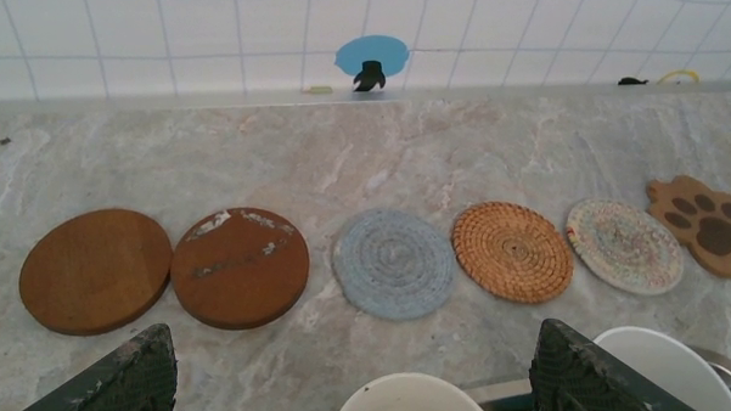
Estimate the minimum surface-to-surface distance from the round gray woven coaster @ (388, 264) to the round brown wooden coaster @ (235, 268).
Approx. 2 cm

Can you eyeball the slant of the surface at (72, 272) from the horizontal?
Approx. 1 deg

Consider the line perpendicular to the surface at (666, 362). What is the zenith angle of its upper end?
Approx. 76 deg

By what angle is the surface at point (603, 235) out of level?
Approx. 1 deg

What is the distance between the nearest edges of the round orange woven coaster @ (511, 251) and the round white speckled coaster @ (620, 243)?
Approx. 1 cm

